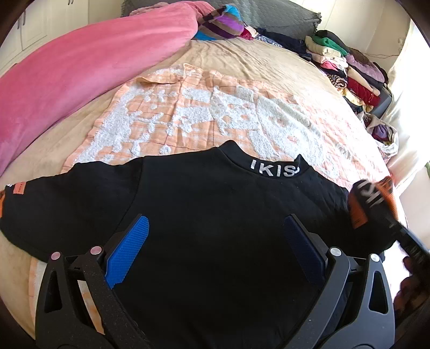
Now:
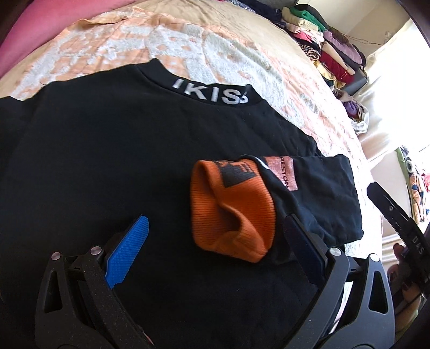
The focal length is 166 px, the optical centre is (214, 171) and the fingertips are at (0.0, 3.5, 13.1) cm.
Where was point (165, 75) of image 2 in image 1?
[243, 156]
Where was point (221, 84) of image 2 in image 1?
[282, 161]
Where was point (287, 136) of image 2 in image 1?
[327, 192]
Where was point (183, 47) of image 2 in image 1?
[243, 116]
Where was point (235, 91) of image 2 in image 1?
[292, 166]
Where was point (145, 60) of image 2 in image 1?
[218, 135]
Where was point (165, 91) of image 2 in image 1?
[245, 172]
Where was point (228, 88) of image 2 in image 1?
[286, 164]
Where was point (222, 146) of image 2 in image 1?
[285, 210]
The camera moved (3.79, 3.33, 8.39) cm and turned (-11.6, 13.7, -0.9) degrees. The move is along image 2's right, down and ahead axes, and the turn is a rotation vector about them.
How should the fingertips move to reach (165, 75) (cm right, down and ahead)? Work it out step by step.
In image 1: (243, 156)
Lens distortion: too large to triangulate
Depth ~ 15.1 cm
Right of the camera ~ -5.3 cm
Down from the camera ~ -10.4 cm
From the fingertips = (right, down, depth) - fingertips = (-5.3, -10.4, 15.1) - (0.0, 3.5, 13.1) = (-5.3, -13.9, 2.0) cm
Between the fingers? no
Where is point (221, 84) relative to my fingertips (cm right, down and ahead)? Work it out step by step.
In image 1: (282, 161)
Lens distortion: too large to triangulate
Depth ~ 16.9 cm
Right of the camera ~ 0.7 cm
Down from the camera ~ -9.8 cm
From the fingertips = (right, down, depth) - fingertips = (0.7, -9.8, 16.9) - (0.0, 3.5, 13.1) = (0.7, -13.3, 3.8) cm
Between the fingers? no
